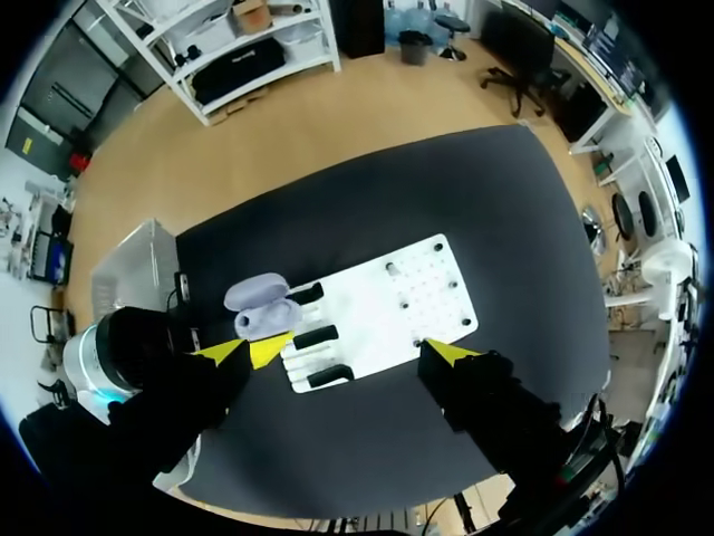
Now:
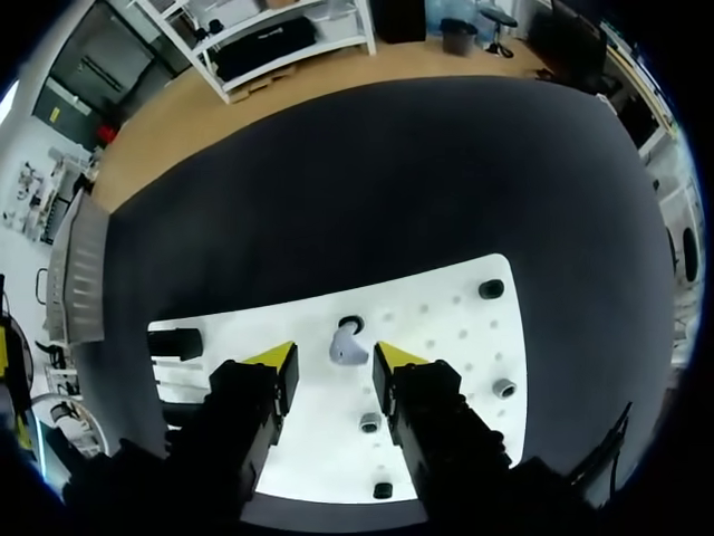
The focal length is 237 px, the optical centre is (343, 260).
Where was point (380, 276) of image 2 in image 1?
[396, 248]
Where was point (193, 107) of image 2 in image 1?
[170, 131]
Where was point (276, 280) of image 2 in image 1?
[351, 257]
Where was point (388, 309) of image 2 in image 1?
[402, 260]
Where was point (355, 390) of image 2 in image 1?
[395, 294]
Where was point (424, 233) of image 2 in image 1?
[410, 230]
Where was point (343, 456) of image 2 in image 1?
[396, 329]
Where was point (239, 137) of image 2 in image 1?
[305, 185]
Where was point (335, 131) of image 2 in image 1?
[363, 184]
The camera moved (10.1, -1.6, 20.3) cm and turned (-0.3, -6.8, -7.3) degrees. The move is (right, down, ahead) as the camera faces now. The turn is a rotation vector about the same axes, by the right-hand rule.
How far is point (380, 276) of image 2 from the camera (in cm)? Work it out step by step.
In image 1: (396, 248)
Lens distortion: small
With the camera's turn undone = (396, 248) rotated by (0.3, 6.8, 7.3) degrees = (428, 255)
Shift in x = 428 - 380 = 48 px
Pixels from centre = 428 - 343 = 85 px
Depth = (focal length * move right - pixels from centre * move ahead) / shift = (237 * 10.1 - 85 * 20.3) / 48 = (2393.7 - 1725.5) / 48 = 668.2 / 48 = 13.9 cm
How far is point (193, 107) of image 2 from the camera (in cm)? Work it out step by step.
In image 1: (170, 131)
Lens distortion: too large to triangulate
Depth ~ 150.5 cm
